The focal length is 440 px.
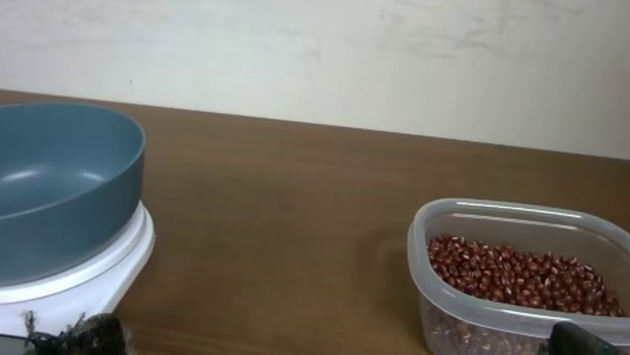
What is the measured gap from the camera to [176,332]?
30.3cm

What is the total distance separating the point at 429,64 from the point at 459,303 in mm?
403

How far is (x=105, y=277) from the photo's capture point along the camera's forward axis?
31.1cm

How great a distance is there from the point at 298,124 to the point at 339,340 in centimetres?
37.7

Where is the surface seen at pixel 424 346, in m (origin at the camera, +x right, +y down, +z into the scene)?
(0.076, 0.118, 0.300)

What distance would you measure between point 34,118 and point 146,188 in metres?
0.124

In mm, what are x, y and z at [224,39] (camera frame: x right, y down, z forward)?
(-120, -184, 593)

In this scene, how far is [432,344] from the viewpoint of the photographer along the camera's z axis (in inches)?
11.35

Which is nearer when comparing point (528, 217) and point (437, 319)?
point (437, 319)

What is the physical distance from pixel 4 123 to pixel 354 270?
30.2 centimetres

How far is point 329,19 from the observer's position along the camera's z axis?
22.05 inches

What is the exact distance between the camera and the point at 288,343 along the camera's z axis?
29.8cm

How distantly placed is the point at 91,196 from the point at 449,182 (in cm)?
37.7

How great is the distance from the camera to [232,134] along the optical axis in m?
0.586

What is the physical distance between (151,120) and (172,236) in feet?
0.875

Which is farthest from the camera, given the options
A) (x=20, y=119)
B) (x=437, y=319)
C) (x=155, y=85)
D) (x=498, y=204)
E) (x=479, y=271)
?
(x=155, y=85)

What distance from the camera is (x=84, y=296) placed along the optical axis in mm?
296

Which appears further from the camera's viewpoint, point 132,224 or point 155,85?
point 155,85

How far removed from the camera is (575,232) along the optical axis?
0.316 metres

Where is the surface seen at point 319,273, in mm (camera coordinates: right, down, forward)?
(4, 79, 360)

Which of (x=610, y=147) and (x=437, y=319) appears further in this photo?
(x=610, y=147)

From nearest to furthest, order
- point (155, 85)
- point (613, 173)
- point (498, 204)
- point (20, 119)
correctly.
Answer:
point (498, 204) → point (20, 119) → point (613, 173) → point (155, 85)

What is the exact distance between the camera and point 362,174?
1.672 ft
